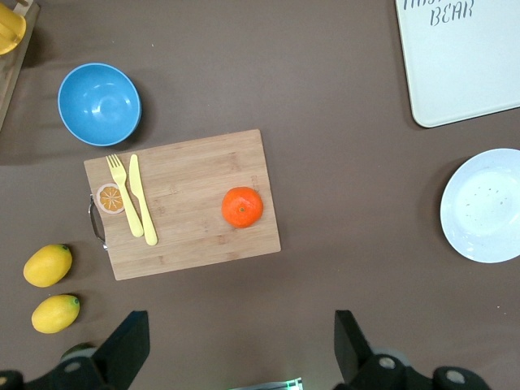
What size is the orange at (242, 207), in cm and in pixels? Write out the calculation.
Actual size ~ 7.1 cm
Edges: (242, 187), (242, 227)
Size in pixels = 227 - 187 = 40 px
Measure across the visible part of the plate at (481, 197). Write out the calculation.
Actual size ~ 21.7 cm
Edges: (480, 153), (480, 262)
Size in pixels = 262 - 153 = 109 px
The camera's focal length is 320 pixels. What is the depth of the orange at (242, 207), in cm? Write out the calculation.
Distance from the camera = focal length * actual size / size in pixels = 320 * 7.1 / 40 = 56.8 cm
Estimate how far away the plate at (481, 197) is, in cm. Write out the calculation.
Distance from the camera = focal length * actual size / size in pixels = 320 * 21.7 / 109 = 63.7 cm
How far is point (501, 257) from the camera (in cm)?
63.0
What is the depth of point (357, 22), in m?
0.563
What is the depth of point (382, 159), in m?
0.604
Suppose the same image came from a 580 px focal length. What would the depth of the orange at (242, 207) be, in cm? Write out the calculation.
Distance from the camera = focal length * actual size / size in pixels = 580 * 7.1 / 40 = 103.0 cm
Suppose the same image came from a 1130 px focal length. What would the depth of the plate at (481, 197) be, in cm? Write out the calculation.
Distance from the camera = focal length * actual size / size in pixels = 1130 * 21.7 / 109 = 225.0 cm
